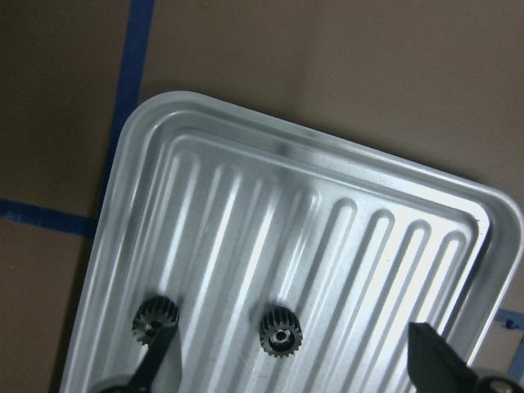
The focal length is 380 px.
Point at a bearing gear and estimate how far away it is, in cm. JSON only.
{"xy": [281, 332], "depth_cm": 19.4}
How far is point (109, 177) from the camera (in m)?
0.183
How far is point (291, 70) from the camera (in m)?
0.177
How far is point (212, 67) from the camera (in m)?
0.175
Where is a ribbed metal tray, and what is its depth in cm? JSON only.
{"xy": [239, 210], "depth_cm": 18.8}
